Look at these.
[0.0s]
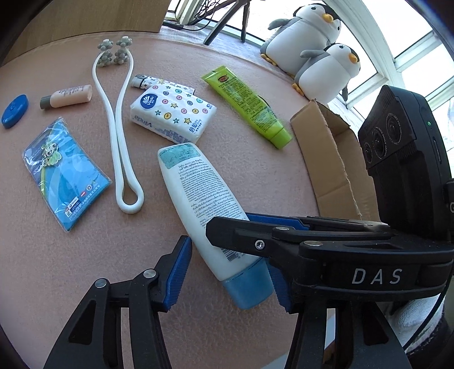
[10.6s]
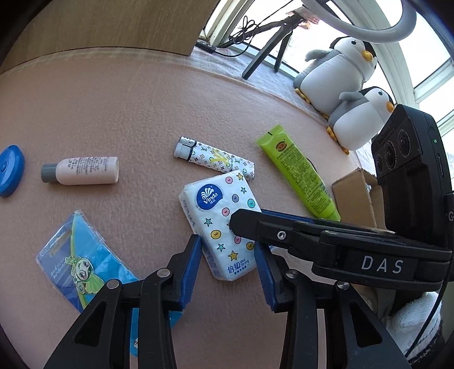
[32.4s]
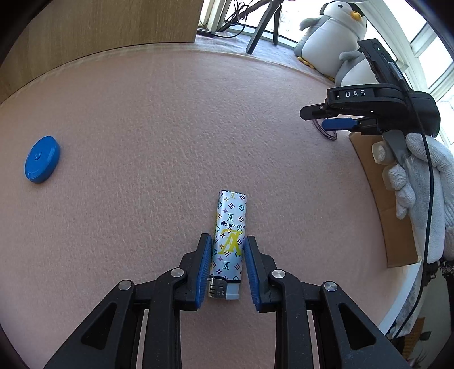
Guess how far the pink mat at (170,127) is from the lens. The distance between the camera and the pink mat at (170,127) comes out to 15.5 cm.
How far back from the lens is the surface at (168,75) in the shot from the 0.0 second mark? The range from the camera to the surface at (168,75) in the shot from the 0.0 second mark is 19.5 cm.
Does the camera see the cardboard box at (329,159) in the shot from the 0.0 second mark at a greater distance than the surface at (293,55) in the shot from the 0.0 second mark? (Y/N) N
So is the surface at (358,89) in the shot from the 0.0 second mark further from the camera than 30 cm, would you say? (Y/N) Y
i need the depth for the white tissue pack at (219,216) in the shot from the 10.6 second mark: The depth of the white tissue pack at (219,216) in the shot from the 10.6 second mark is 12.1 cm.
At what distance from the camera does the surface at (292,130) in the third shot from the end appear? The estimated depth of the surface at (292,130) in the third shot from the end from the camera is 27.9 cm.
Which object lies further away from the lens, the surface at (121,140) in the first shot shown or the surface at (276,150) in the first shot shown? Of the surface at (121,140) in the first shot shown and the surface at (276,150) in the first shot shown, the more distant from the viewpoint is the surface at (276,150) in the first shot shown.
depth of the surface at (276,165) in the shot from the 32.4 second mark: The surface at (276,165) in the shot from the 32.4 second mark is at a depth of 17.2 cm.
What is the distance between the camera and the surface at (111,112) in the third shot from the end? The distance between the lens and the surface at (111,112) in the third shot from the end is 12.0 cm.
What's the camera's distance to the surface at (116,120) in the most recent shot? From where the picture was taken, the surface at (116,120) in the most recent shot is about 14.1 cm away.
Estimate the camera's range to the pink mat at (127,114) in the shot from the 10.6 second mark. From where the picture was taken, the pink mat at (127,114) in the shot from the 10.6 second mark is about 14.5 cm away.
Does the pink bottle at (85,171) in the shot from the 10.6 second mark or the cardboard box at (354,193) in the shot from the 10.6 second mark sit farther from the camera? From the camera's viewpoint, the farther of the pink bottle at (85,171) in the shot from the 10.6 second mark and the cardboard box at (354,193) in the shot from the 10.6 second mark is the cardboard box.
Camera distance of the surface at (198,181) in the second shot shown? The estimated depth of the surface at (198,181) in the second shot shown from the camera is 12.4 cm.
